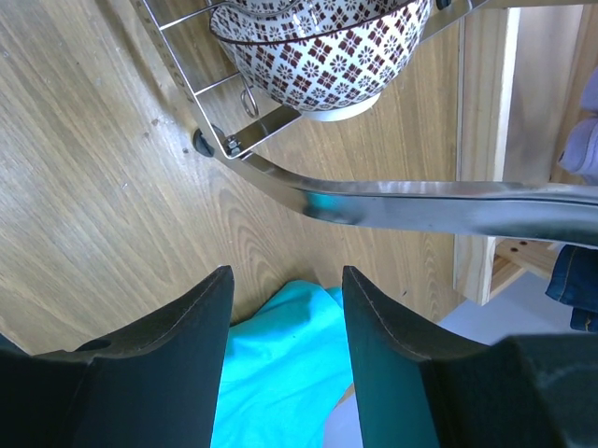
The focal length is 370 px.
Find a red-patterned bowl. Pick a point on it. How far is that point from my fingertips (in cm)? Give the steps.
Where the fingertips would meet: pixel (286, 274), depth ≈ 14.9 cm
Red-patterned bowl: pixel (324, 56), depth ≈ 15.2 cm
Ahead = object depth - fingertip depth = 15.2 - 14.9 = 0.3 cm
Right of the fingertips ≈ 1.6 cm
Down from the fingertips ≈ -9.0 cm
Straight-line distance = √(ahead² + right² + down²) = √(0.3² + 1.6² + (-9.0)²) = 9.1 cm
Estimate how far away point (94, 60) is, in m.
0.223
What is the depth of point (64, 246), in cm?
25.8
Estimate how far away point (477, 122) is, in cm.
40.1
